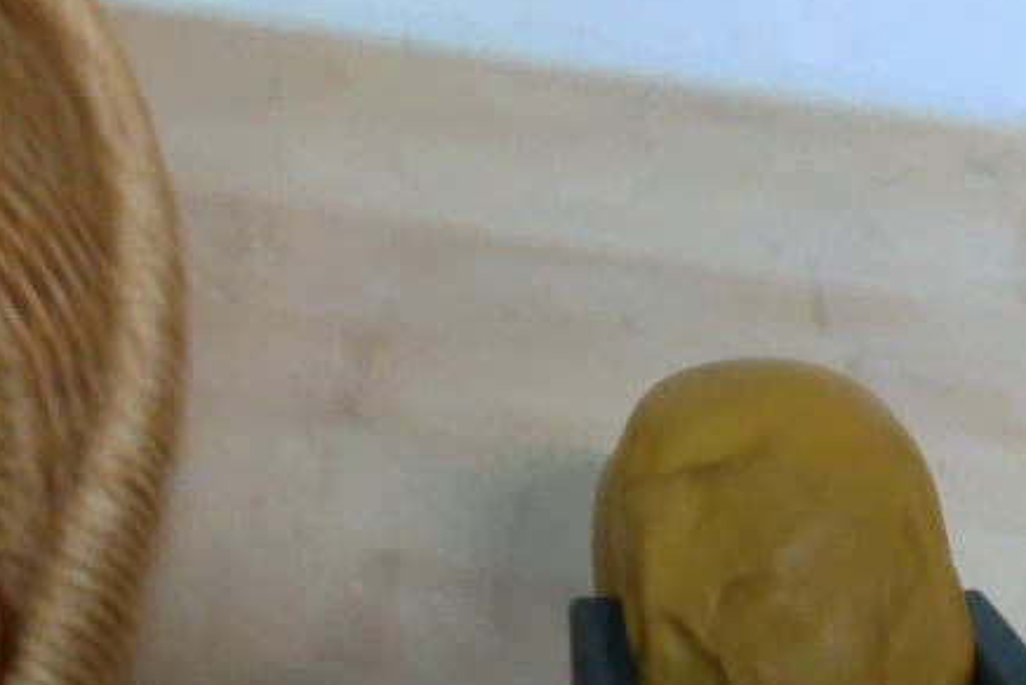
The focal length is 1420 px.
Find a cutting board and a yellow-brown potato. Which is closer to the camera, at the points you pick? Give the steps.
Cutting board: pixel (504, 302), depth ≈ 29.1 cm
Yellow-brown potato: pixel (775, 490), depth ≈ 17.5 cm
Compare the depths: 17.5 < 29.1
Closer to the camera: yellow-brown potato
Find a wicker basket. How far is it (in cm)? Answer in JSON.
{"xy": [34, 415], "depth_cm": 27.6}
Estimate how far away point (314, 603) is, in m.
0.270
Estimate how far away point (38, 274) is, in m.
0.281
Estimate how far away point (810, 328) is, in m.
0.288
